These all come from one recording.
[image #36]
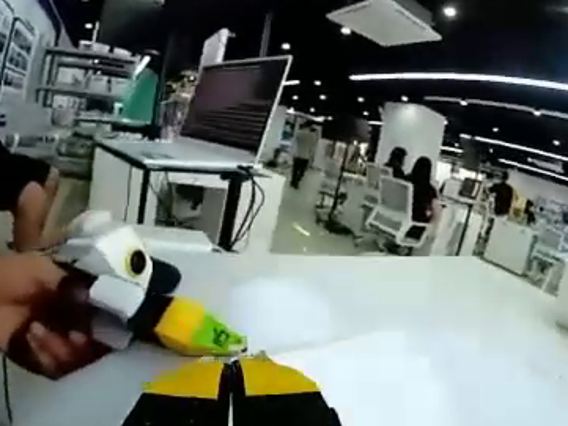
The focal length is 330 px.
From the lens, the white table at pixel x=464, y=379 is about 12.5 inches away.
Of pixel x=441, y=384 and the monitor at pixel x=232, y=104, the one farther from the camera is the monitor at pixel x=232, y=104.
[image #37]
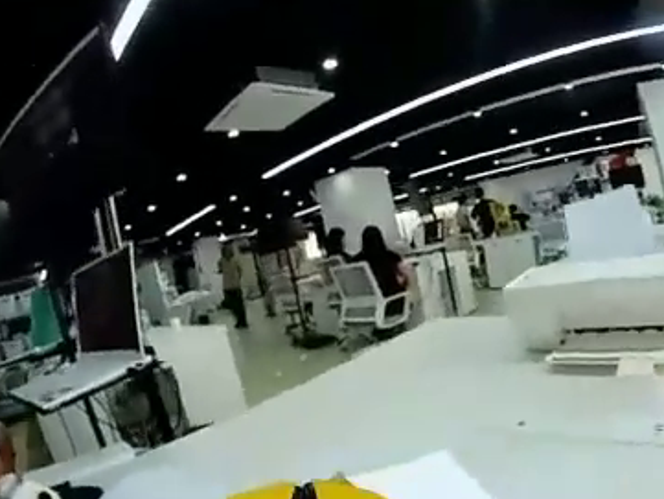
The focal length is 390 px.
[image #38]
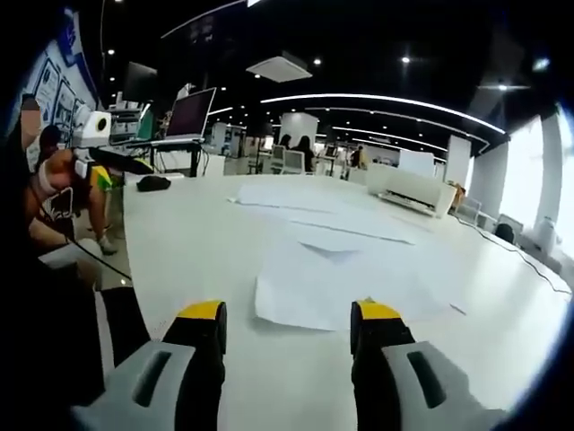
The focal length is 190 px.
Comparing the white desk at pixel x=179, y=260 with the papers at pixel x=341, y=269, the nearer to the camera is the white desk.
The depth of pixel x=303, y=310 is 5.6 inches.
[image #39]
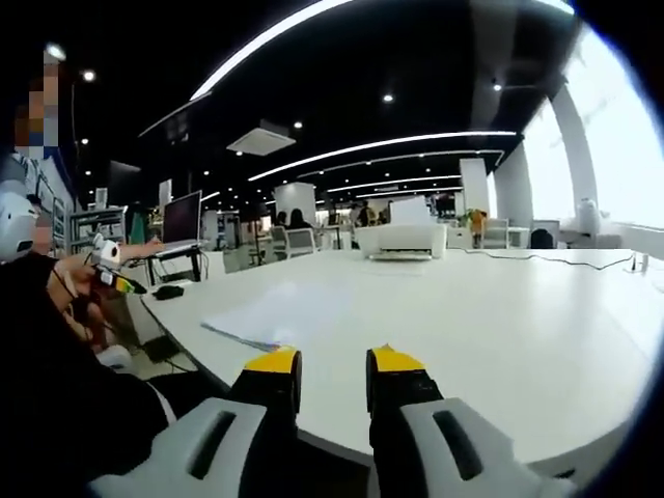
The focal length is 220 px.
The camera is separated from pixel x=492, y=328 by 10.2 inches.
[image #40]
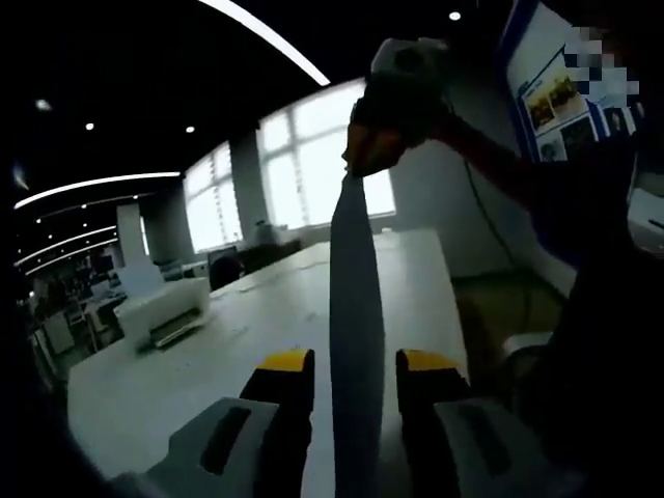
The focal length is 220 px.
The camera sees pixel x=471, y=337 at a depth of 55.5 inches.
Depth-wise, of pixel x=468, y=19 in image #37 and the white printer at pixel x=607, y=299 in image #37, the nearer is the white printer at pixel x=607, y=299 in image #37.
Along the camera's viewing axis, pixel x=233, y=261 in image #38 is 7.7 inches out.
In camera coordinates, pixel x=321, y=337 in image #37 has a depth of 181.6 inches.
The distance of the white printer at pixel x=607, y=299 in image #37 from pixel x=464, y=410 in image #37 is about 13.5 inches.
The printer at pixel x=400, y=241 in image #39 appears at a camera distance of 38.4 inches.
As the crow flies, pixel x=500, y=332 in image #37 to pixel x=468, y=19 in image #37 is 121.8 inches.
